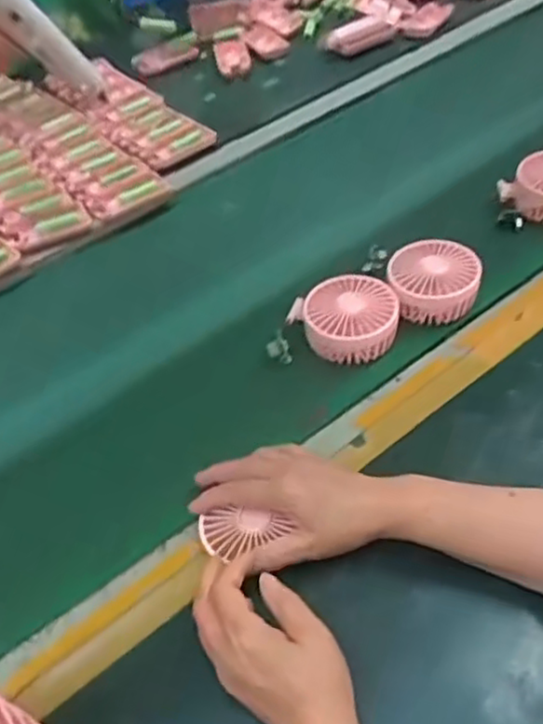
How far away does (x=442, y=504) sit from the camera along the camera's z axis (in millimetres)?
479

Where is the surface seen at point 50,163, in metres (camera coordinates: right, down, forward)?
(-0.275, -0.234, 0.970)

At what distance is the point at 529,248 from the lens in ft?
2.565

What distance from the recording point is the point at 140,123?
1015mm

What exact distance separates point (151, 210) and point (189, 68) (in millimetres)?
359

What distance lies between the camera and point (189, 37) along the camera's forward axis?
3.865ft

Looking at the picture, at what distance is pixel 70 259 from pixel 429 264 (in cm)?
40.9

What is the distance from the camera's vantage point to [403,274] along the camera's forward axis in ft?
2.236

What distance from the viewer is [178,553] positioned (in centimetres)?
52.8

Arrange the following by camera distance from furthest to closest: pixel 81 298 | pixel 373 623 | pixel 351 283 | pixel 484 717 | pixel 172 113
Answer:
pixel 172 113 → pixel 81 298 → pixel 351 283 → pixel 373 623 → pixel 484 717

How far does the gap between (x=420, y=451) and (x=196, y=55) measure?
0.822m

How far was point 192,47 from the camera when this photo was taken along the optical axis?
1.175 meters

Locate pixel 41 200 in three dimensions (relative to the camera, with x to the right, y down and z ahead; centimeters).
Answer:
(-26.9, -17.7, 90.0)

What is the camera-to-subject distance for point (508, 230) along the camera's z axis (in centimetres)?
79.5

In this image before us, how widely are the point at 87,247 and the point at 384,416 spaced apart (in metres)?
0.433

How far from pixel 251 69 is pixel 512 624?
0.900m

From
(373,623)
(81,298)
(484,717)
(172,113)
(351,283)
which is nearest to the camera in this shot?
(484,717)

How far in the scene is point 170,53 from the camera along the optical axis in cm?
117.1

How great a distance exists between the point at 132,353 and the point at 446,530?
418 millimetres

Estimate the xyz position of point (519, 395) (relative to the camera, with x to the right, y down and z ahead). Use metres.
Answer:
(0.221, 0.033, 0.610)

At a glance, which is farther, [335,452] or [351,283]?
[351,283]

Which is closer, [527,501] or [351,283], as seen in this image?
[527,501]

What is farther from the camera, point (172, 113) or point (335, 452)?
point (172, 113)
